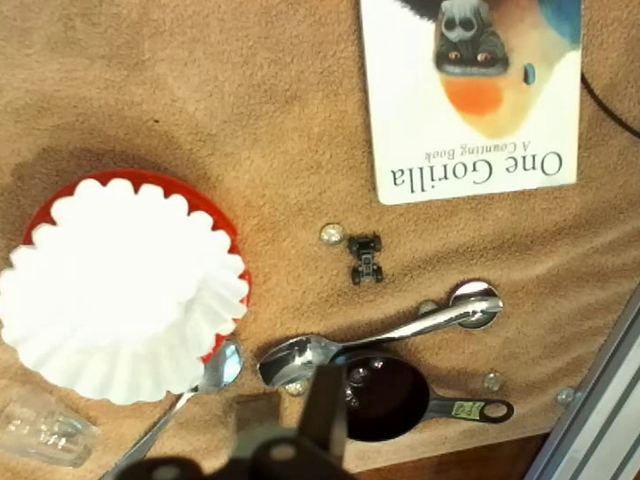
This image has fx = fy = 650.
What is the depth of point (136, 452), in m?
0.539
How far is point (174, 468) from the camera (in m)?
0.107
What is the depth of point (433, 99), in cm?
47.4
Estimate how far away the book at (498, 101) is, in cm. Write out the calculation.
Actual size: about 16.0 cm
Opposite edges: (369, 101), (579, 101)
Size in pixels = 579 - 369 = 210 px
Depth = focal length * actual size / size in pixels = 650 * 16.0 / 210 = 49.5 cm
